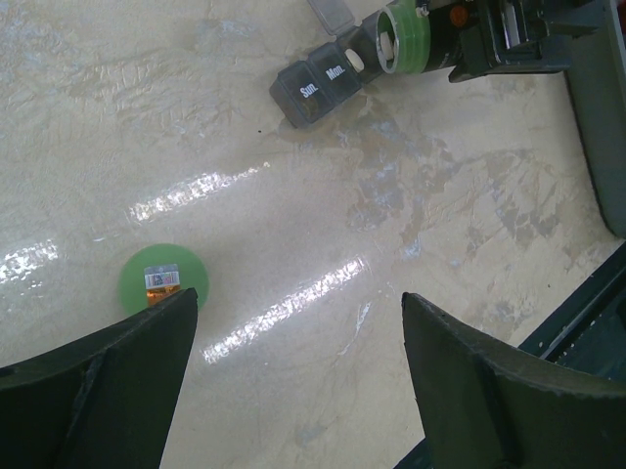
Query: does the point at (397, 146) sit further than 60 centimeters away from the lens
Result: No.
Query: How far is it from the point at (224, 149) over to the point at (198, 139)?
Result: 1.8 centimeters.
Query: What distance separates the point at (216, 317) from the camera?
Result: 24.4 centimeters.
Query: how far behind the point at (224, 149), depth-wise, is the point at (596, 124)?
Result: 14.6 centimeters.
